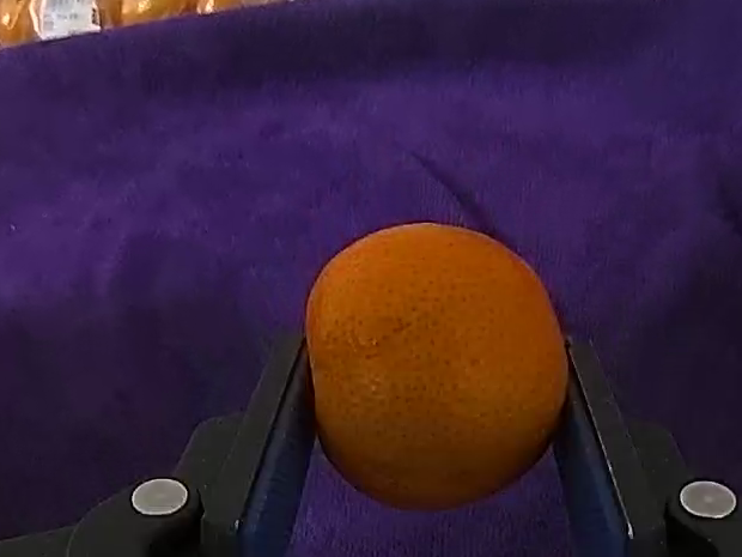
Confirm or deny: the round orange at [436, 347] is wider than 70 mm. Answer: no
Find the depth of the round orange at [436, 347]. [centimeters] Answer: 9.8 cm
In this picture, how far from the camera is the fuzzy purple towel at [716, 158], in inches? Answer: 7.7 in
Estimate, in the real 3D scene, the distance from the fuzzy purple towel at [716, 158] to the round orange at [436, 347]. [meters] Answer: 0.128 m
